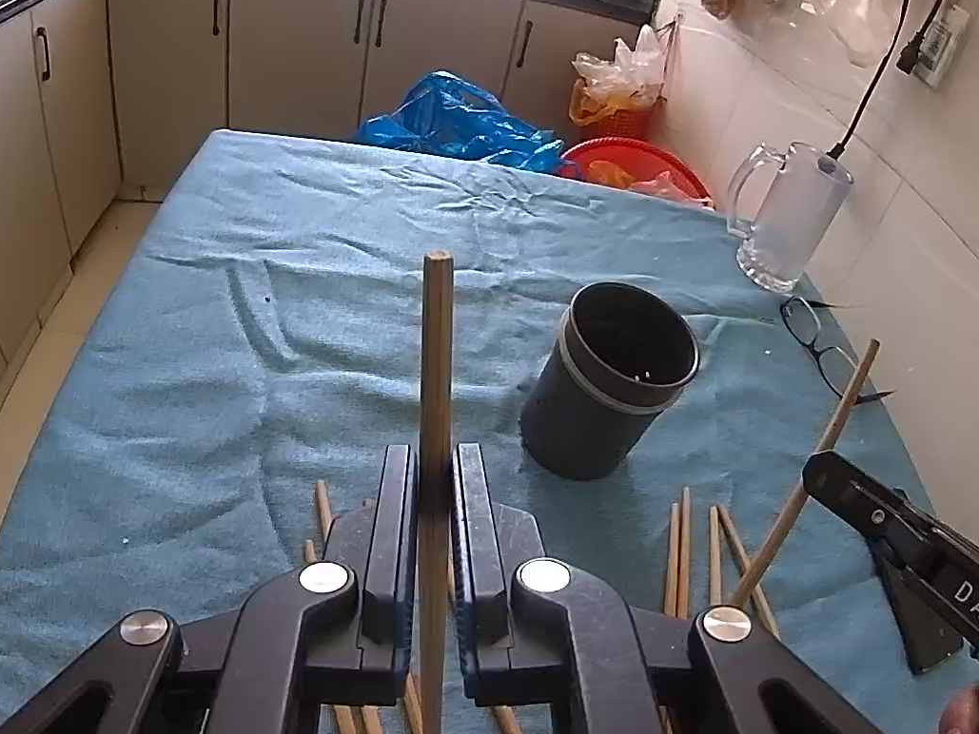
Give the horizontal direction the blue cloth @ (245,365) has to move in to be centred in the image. Right.
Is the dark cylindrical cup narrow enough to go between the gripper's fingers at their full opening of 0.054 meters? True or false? False.
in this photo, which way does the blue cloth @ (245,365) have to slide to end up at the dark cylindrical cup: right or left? Right.
